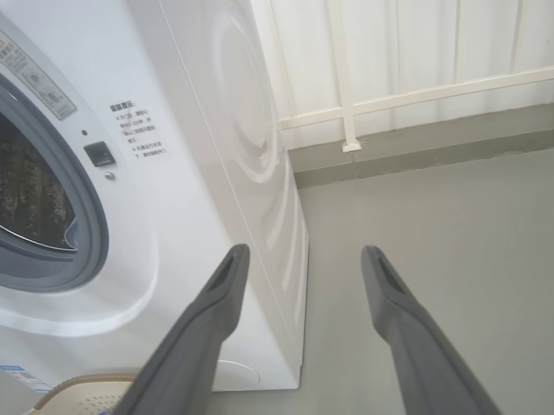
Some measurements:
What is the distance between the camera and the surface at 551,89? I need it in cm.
105.8
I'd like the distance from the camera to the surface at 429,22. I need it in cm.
96.3
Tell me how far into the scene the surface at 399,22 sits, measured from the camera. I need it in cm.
97.0
